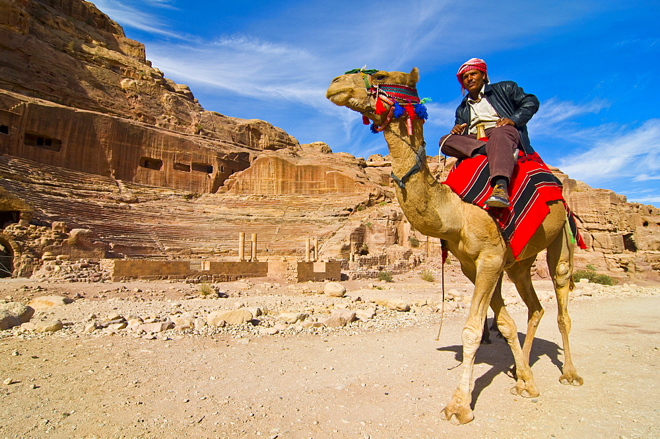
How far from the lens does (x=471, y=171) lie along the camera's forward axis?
12.7 ft

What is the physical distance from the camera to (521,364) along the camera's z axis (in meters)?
3.92

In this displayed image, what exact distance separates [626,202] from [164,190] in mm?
41003

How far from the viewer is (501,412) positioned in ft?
11.3

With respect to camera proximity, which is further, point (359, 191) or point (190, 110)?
point (190, 110)

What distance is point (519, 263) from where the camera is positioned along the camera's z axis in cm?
465

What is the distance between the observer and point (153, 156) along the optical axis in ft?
135

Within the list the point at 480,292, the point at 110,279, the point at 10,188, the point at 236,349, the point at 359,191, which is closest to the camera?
the point at 480,292

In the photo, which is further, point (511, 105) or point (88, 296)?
point (88, 296)

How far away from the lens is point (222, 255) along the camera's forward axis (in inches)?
1109

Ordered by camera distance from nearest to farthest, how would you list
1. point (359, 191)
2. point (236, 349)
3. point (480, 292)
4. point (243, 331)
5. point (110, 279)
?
point (480, 292) < point (236, 349) < point (243, 331) < point (110, 279) < point (359, 191)

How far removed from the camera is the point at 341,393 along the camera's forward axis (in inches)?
147

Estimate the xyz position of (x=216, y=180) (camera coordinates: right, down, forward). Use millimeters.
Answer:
(-13312, -4580, 45438)

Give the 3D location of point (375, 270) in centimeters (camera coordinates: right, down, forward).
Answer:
(291, 326, 2448)

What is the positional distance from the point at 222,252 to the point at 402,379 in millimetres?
25734

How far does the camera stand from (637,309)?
11.7 meters

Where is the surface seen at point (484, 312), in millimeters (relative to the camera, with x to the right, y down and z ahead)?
(1438, 865, 3590)

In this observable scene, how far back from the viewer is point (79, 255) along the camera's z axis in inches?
738

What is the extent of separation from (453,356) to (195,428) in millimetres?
3598

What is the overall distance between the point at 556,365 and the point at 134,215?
30.8m

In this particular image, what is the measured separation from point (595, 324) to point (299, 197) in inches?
1404

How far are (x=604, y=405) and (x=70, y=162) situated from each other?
4121cm

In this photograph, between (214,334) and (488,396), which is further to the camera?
(214,334)
